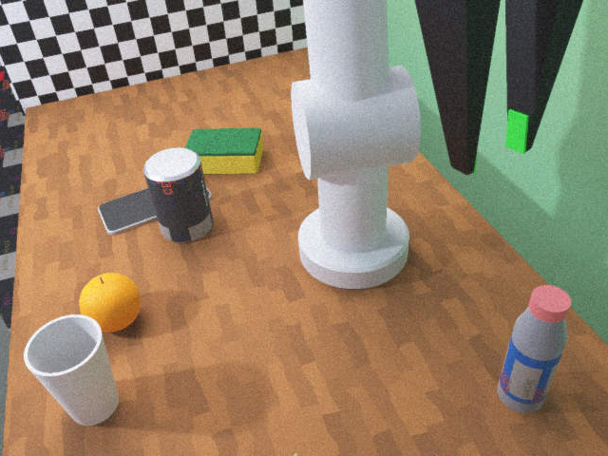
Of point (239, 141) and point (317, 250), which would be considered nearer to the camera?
point (317, 250)

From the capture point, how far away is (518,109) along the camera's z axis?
0.994 feet

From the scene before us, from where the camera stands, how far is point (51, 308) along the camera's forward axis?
68.9 cm

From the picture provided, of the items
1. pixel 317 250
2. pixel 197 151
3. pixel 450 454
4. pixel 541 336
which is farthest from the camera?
pixel 197 151

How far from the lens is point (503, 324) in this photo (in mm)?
633

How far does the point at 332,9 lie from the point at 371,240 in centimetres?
27.0

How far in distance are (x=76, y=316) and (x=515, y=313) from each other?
0.467 metres

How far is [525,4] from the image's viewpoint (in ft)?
0.903

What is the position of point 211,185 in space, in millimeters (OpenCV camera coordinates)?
(-142, -65, 866)

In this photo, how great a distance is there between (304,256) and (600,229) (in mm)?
409

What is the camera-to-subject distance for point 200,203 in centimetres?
74.2

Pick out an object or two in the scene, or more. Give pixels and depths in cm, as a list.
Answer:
- cup [81,382]: 51.1 cm
- sponge [227,149]: 86.7 cm
- can [179,195]: 71.2 cm
- bottle [535,350]: 49.3 cm

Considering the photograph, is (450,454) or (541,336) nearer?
(541,336)

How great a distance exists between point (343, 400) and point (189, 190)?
0.321 metres

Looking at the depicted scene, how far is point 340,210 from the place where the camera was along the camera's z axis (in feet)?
2.114

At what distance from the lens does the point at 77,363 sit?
1.884 feet

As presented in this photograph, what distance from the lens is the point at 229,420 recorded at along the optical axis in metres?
0.561

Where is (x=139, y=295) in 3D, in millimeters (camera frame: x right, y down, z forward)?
(-190, 78, 648)
